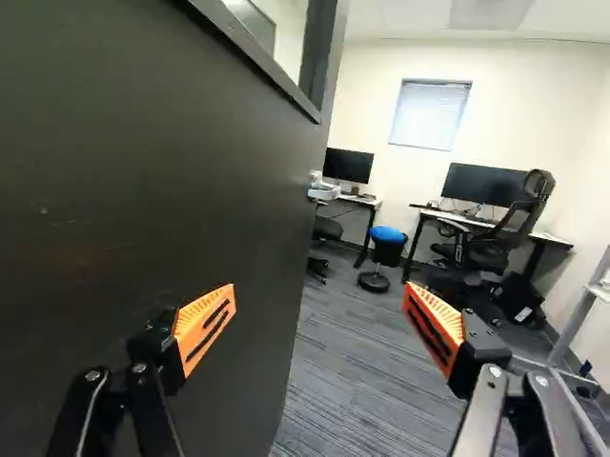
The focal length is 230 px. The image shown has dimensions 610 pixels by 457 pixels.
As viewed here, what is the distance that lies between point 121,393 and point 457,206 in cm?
305.6

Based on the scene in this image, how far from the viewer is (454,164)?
2.310 metres

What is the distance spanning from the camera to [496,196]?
221.3 centimetres

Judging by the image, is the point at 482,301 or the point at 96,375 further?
the point at 482,301

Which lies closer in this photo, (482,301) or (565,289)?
(565,289)

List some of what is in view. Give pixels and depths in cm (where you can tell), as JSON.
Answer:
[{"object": "blue stool", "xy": [388, 235], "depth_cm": 195.7}, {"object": "chair", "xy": [486, 249], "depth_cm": 175.7}, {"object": "dark door", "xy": [153, 182]}]

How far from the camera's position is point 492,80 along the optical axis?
224.1cm

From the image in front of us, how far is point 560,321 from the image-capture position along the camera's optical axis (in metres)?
1.748

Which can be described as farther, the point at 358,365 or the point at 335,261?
the point at 335,261

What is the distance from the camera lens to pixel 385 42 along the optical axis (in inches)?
100.66

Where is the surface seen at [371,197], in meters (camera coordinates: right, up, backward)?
(0.738, 0.522, -2.902)

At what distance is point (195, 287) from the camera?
0.910 feet

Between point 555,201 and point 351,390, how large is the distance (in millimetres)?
2714

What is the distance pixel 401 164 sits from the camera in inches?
108.34

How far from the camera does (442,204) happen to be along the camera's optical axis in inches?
104.29

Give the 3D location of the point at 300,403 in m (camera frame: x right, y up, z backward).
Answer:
(-0.060, -0.773, -1.055)

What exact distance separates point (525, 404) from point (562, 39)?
345.8 cm

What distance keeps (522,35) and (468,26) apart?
0.514 metres
